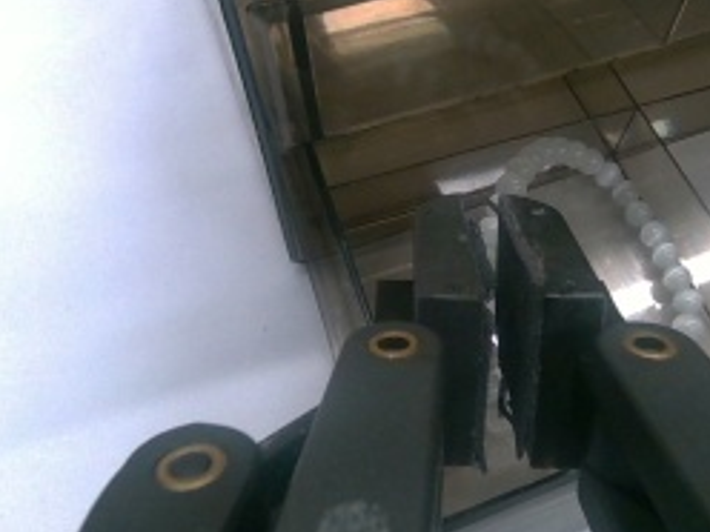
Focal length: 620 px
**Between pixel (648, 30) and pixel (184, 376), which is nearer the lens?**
pixel (648, 30)

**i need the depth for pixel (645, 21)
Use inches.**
4.3

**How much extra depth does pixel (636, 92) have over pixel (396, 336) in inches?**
3.2

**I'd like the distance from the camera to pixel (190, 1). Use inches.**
7.4

